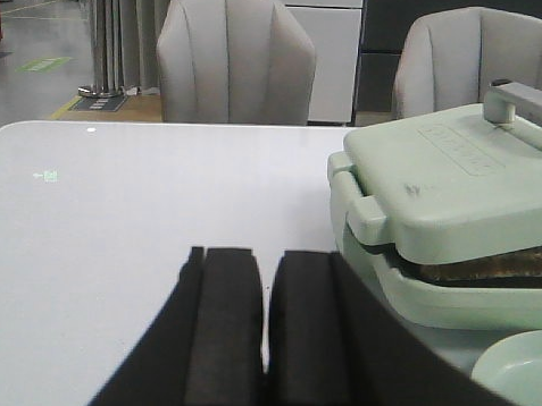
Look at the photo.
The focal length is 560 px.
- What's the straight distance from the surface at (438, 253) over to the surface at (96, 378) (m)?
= 0.239
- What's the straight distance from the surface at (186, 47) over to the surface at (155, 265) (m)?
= 1.241
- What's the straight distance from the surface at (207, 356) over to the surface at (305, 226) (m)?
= 0.508
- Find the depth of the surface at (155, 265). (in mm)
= 503
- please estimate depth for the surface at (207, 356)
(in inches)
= 3.2
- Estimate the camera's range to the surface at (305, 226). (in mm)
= 587
